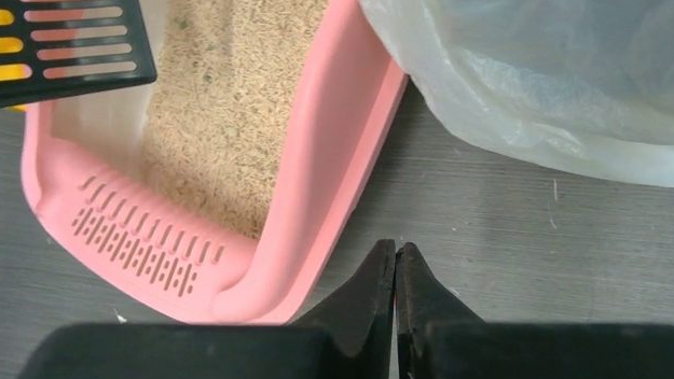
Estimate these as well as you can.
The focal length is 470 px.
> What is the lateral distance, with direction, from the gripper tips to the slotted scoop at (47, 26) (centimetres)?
20.9 cm to the left
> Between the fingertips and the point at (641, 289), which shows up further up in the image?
the fingertips
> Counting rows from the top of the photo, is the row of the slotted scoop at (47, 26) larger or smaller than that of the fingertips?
smaller
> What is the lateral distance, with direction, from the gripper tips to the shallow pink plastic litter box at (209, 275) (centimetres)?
13.6 cm to the left
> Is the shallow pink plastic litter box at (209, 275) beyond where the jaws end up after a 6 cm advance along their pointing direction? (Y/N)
Y
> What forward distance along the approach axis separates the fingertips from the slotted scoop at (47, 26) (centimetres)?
17.3 cm
